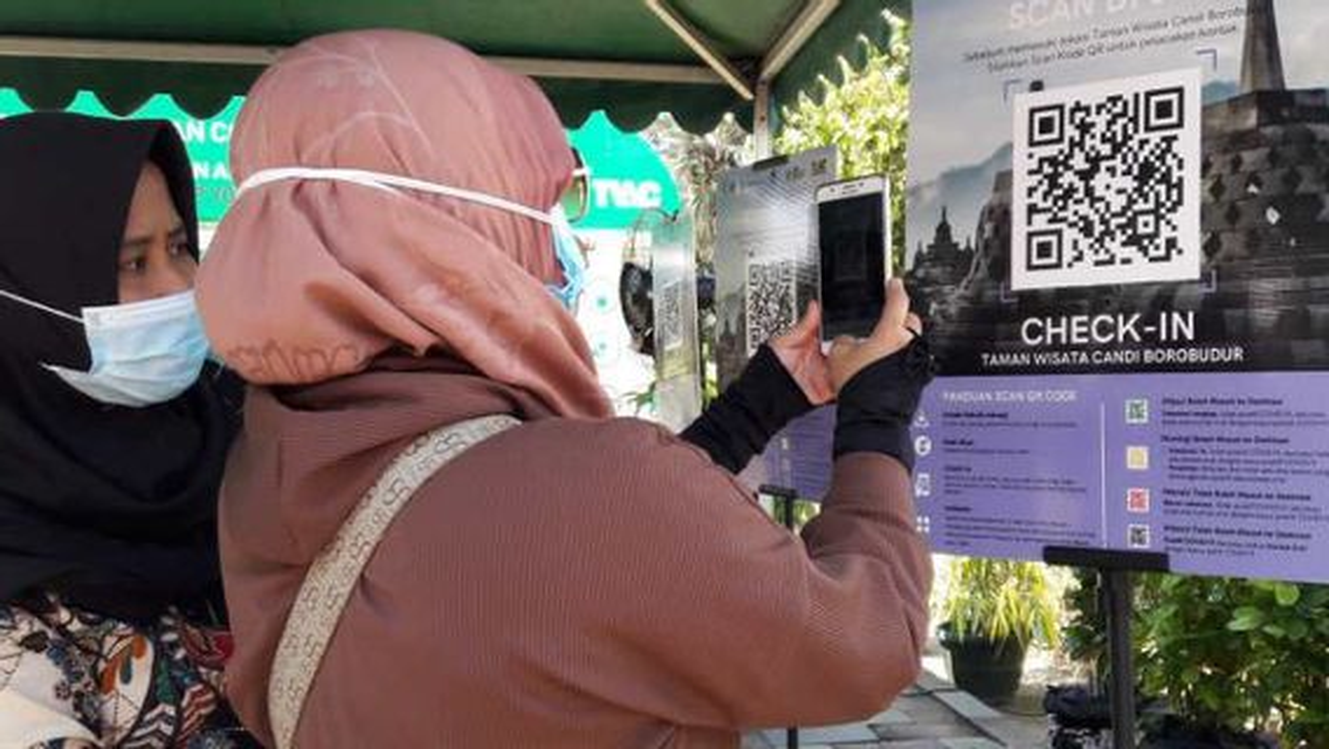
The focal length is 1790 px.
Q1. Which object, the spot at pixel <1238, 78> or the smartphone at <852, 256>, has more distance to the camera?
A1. the smartphone at <852, 256>

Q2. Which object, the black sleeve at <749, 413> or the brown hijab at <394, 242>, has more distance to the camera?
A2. the black sleeve

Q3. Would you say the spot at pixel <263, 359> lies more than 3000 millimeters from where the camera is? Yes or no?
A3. no

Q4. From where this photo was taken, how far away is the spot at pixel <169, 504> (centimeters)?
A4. 133 centimeters

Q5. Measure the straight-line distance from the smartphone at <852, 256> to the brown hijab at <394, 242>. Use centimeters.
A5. 60 centimeters

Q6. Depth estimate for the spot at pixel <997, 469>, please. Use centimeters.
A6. 156 centimeters

